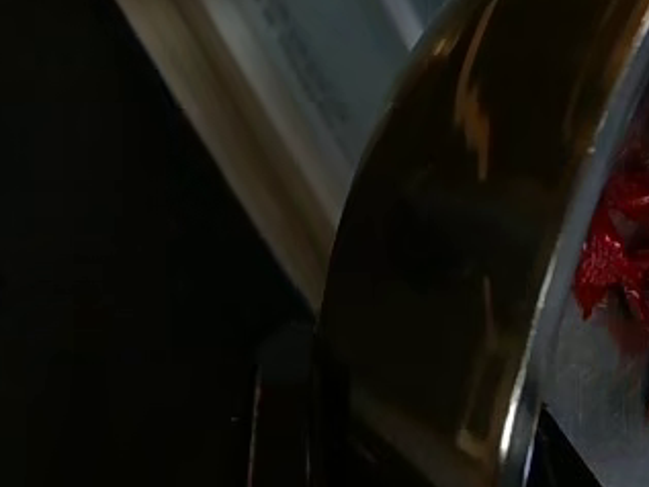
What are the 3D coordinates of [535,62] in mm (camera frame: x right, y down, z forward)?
(18, -15, 69)

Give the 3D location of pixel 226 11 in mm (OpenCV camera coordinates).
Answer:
(-78, -183, 642)

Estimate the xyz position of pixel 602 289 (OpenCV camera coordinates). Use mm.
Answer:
(46, 7, 140)

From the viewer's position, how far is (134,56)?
2.259 ft

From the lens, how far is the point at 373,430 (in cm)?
7.7

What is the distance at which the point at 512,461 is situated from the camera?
6.7 centimetres

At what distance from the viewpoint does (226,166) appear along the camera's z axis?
0.71 meters

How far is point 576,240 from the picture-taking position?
6.4 cm

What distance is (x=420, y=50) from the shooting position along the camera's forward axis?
8.5 cm

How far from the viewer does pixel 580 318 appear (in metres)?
0.14

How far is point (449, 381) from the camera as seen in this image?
0.07 metres

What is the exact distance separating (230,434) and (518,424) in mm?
27

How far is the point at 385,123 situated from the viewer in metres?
0.08
